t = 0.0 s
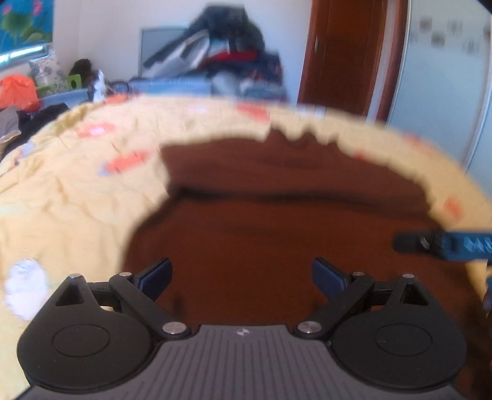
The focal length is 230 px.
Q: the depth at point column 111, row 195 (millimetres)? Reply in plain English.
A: Roughly 243 mm.
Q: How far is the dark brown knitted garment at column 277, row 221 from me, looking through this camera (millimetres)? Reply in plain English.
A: I'd say 232 mm.
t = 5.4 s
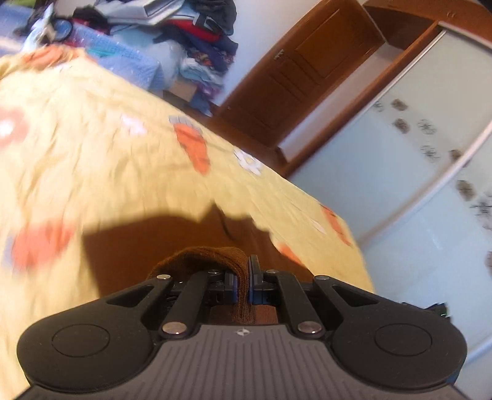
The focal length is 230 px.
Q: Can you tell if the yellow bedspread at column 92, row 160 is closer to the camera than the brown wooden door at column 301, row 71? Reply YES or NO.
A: YES
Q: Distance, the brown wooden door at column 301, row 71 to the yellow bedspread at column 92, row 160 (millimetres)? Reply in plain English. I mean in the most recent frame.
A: roughly 2404 mm
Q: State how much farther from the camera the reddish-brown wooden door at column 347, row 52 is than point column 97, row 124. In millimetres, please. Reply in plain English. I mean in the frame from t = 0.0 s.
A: Around 1458 mm deeper.
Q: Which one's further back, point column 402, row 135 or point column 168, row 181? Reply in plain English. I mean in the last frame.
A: Point column 402, row 135.
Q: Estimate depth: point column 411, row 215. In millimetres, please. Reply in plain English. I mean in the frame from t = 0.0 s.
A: Somewhere near 262 mm.
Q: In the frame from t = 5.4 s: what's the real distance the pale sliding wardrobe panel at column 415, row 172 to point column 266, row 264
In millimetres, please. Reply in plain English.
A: ~1004 mm
